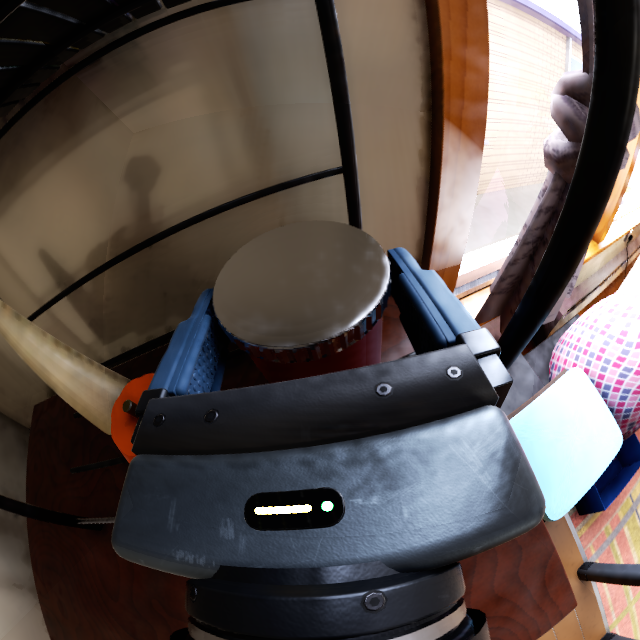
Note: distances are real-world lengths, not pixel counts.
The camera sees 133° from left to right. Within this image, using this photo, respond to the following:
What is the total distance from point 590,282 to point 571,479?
0.995 m

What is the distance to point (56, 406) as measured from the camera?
0.246 m

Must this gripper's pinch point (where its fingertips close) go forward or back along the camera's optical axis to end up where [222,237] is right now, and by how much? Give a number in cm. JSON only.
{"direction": "forward", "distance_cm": 9.9}

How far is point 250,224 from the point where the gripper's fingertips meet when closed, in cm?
13.9

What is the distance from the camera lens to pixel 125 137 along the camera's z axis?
5.75 inches

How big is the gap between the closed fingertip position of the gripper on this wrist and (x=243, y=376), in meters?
0.128

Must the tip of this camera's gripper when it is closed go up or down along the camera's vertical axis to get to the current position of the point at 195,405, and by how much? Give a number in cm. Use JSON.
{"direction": "down", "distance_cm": 4.1}

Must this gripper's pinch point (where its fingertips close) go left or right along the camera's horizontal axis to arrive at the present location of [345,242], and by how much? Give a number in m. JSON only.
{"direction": "right", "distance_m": 0.022}

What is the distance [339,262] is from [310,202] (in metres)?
0.155

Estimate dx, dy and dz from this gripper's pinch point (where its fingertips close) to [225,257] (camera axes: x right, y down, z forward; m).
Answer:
(-0.089, -0.047, 0.117)

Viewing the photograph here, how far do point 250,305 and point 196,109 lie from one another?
17.3 cm

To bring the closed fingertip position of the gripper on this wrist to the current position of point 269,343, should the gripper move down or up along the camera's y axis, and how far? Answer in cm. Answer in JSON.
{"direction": "down", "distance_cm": 2.7}

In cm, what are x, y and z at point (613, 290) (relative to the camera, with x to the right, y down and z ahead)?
(178.4, -17.9, 98.7)

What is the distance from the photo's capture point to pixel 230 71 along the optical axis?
0.142 meters

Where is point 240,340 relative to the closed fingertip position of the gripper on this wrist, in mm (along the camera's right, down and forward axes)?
(-25, 26, -40)

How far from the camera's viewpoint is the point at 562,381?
438 mm

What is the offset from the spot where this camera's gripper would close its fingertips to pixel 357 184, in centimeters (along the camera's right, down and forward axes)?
(3.7, -8.4, 3.7)

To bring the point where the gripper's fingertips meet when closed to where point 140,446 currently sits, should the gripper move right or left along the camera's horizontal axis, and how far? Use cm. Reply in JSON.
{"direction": "left", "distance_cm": 4.0}

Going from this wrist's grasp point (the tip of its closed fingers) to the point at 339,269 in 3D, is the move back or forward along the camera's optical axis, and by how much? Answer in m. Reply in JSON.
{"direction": "back", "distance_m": 0.024}

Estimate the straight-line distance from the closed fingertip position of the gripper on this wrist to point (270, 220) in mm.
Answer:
138
